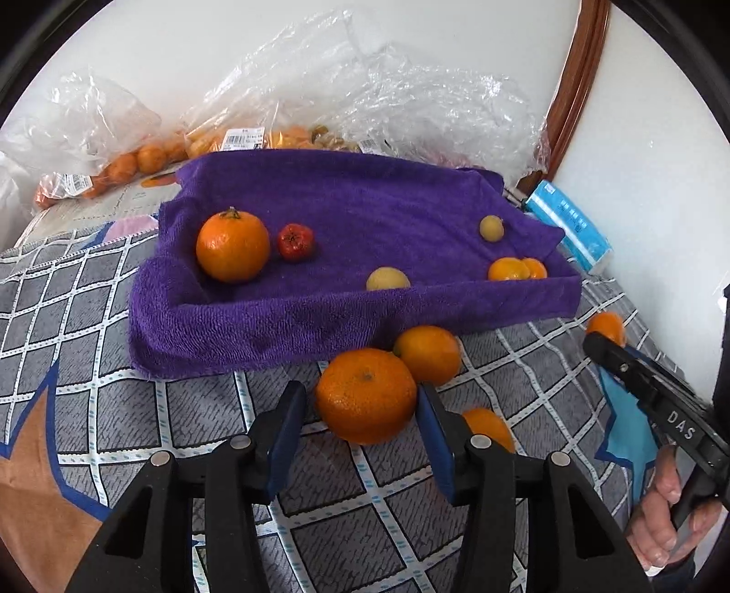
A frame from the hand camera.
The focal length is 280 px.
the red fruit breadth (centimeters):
2.3
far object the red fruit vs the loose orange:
red fruit
